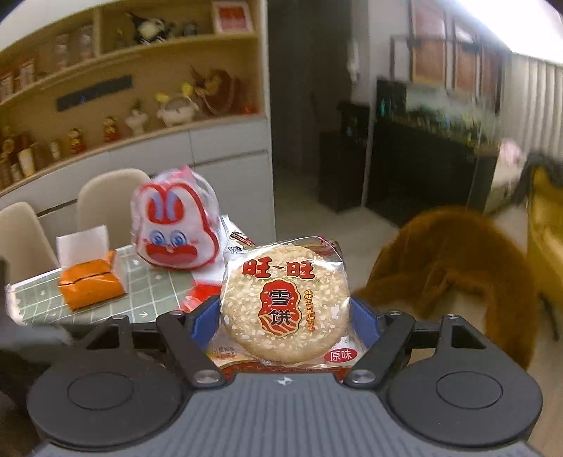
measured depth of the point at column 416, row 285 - 0.6 m
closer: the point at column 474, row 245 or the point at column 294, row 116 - the point at column 474, row 245
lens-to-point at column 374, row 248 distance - 1.9 m
